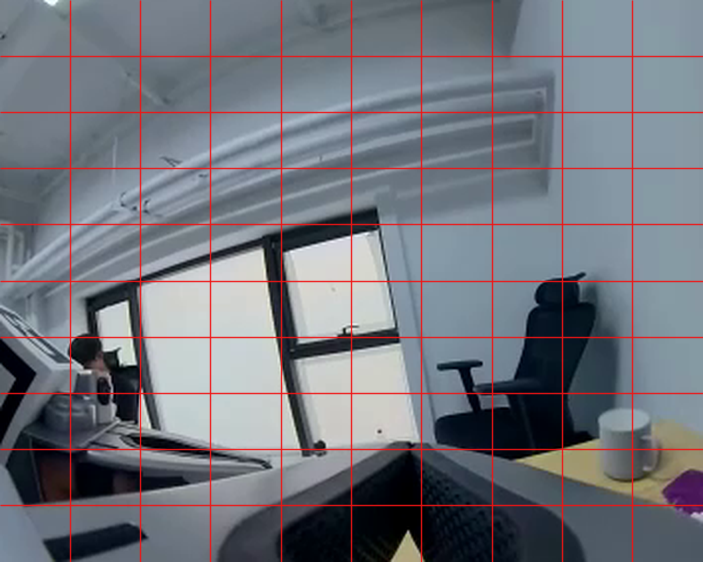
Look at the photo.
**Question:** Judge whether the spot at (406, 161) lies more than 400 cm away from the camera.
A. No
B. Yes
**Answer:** A.

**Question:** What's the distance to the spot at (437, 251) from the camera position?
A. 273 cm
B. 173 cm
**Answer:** B.

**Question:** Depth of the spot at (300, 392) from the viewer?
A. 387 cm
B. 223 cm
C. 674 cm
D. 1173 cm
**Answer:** B.

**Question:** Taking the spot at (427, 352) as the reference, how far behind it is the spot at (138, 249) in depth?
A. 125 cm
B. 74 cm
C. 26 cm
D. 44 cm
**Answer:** B.

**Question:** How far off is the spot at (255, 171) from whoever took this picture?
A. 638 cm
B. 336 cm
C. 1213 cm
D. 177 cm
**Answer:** D.

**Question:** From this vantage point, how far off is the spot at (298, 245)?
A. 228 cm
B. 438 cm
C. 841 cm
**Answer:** A.

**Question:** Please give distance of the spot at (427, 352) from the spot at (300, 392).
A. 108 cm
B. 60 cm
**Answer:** A.

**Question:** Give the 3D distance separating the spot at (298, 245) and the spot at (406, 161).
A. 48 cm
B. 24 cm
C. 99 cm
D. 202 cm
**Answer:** C.

